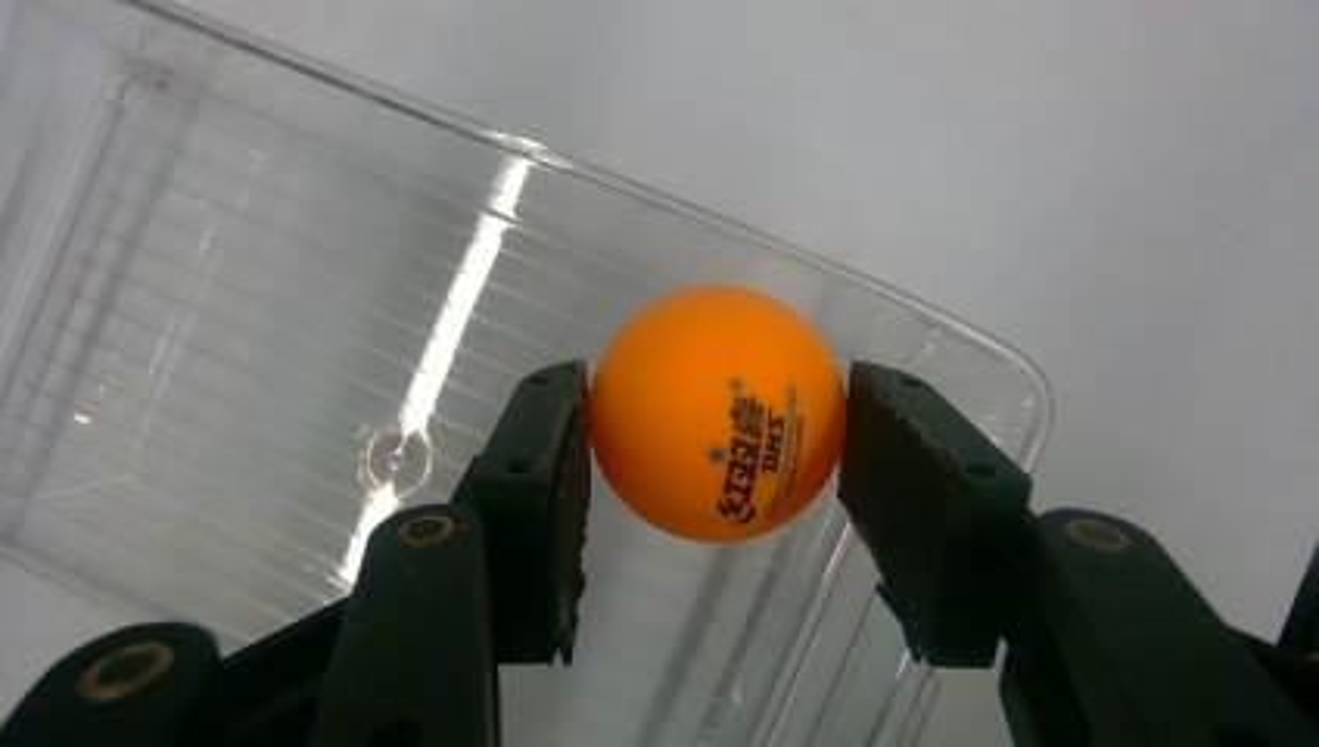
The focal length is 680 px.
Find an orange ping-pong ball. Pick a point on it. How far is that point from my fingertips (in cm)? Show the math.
Where the fingertips would meet: at (717, 418), depth ≈ 11.4 cm
Orange ping-pong ball: at (717, 412), depth ≈ 7.8 cm
Forward = object depth - fingertip depth = 7.8 - 11.4 = -3.6 cm
Right of the fingertips ≈ -0.3 cm
Down from the fingertips ≈ -0.3 cm
Straight-line distance = √(forward² + right² + down²) = √((-3.6)² + (-0.3)² + (-0.3)²) = 3.6 cm
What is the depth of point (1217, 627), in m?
0.055
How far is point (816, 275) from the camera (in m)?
0.195
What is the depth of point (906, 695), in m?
0.193
